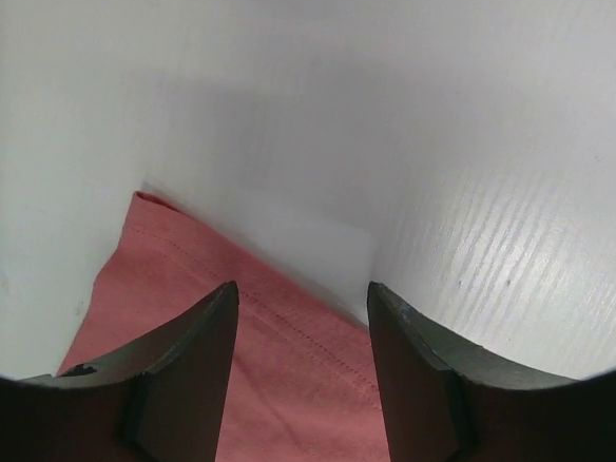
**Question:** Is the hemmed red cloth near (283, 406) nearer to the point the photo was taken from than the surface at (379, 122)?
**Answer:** Nope

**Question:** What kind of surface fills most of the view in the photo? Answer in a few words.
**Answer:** A plain, smooth grey surface

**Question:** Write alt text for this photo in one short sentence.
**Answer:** Two black gripper fingers reach toward a reddish cloth with a stitched hem on a plain grey surface.

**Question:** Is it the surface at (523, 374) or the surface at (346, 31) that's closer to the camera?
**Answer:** The surface at (523, 374)

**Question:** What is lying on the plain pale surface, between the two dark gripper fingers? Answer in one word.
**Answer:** Cloth

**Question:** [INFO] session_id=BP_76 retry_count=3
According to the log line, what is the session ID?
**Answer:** The session ID is BP_76.

